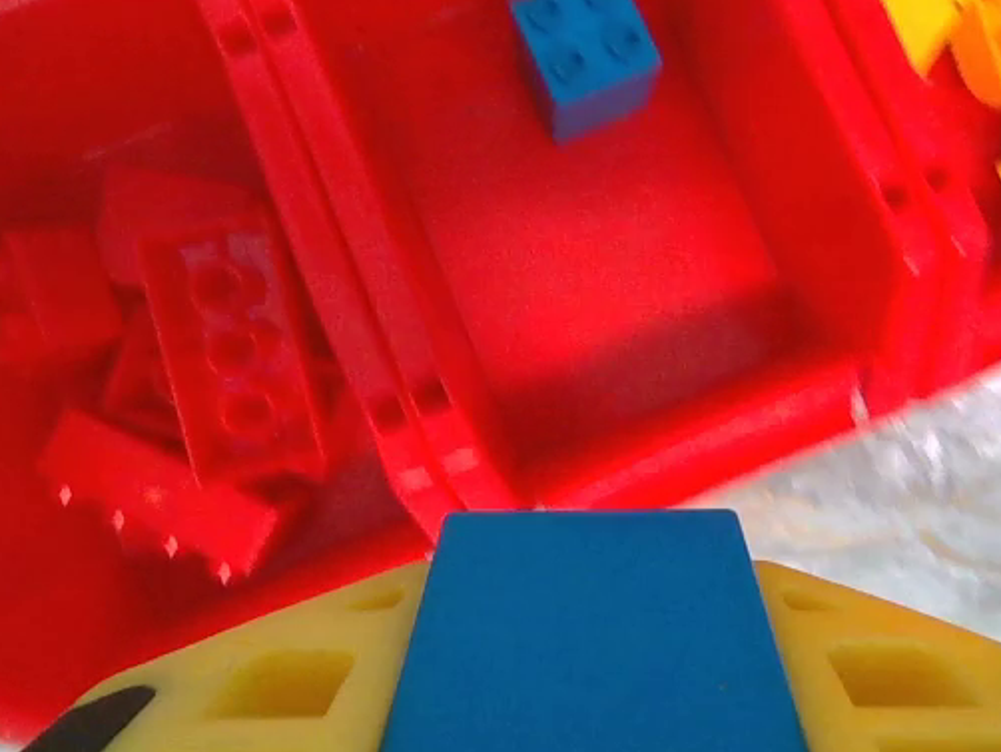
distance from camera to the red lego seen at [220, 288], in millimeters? approximately 196 mm
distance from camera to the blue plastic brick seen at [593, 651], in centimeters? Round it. approximately 7 cm
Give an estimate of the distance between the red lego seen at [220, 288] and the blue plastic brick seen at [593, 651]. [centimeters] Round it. approximately 16 cm
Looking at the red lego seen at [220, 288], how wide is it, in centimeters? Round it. approximately 3 cm
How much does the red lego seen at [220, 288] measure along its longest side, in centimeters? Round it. approximately 7 cm
